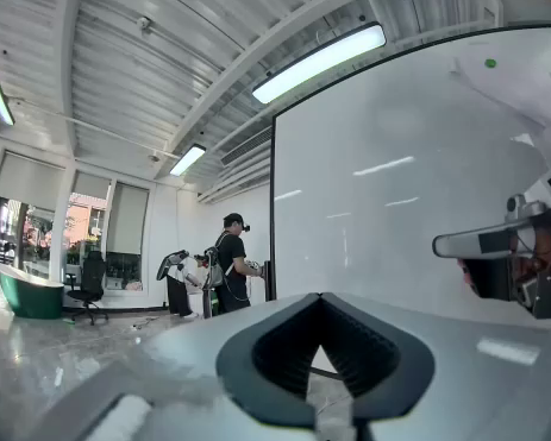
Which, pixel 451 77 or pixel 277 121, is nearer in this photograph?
pixel 451 77

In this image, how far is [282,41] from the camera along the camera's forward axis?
37.44 inches

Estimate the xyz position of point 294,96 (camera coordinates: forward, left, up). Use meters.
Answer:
(1.671, -0.160, 1.334)

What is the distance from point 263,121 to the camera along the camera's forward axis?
6.749 ft

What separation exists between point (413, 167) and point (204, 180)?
389.1cm

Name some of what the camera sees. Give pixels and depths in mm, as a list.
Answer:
- whiteboard (404,189): 327 mm

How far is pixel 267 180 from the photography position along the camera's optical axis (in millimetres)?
2956

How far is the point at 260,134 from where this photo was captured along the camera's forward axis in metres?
2.19

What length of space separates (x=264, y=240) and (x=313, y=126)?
8.005 ft

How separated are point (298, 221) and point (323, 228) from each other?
0.279 ft

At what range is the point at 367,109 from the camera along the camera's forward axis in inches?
15.36

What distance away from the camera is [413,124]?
30.5 cm

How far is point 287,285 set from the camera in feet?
1.73

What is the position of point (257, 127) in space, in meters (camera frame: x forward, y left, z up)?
(2.177, 0.267, 1.195)

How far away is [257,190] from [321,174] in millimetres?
2714

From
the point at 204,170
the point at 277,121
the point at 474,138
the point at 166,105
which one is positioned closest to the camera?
the point at 474,138

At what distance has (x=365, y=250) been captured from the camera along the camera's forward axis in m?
0.39

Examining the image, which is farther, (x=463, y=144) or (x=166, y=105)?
(x=166, y=105)
